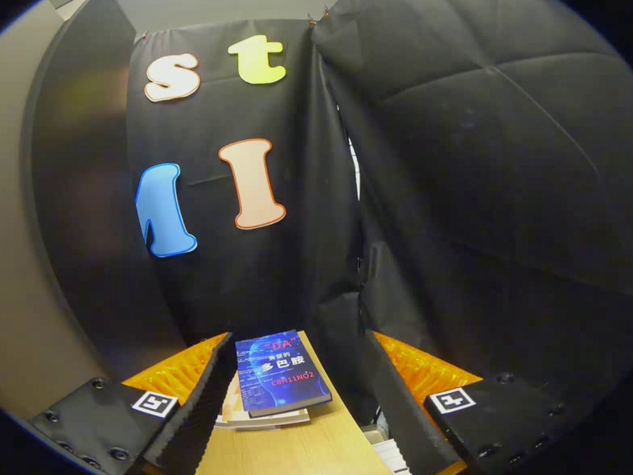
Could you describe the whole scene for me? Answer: A wide-angle view looks past two gripper fingers with orange panels and black-and-white square markers. Between them, a blue book with Chinese writing on its cover lies on other books on a pale wooden surface. Black fabric hangs behind, with large colourful letter cutouts stuck on it.
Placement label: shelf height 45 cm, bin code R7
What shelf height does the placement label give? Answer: The label gives a shelf height of 45 cm.
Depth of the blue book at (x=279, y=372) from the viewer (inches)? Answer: 18 inches.
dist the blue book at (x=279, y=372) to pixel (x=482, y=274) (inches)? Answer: Best guess: 18 inches.
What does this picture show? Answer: It shows a gripper's view of a small stack of books on a wooden surface, in front of black fabric decorated with big letter cutouts.
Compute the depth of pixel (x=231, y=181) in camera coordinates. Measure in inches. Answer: 29 inches, roughly.
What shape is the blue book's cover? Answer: Rectangular
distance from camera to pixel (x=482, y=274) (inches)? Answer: The camera is 17 inches from pixel (x=482, y=274).
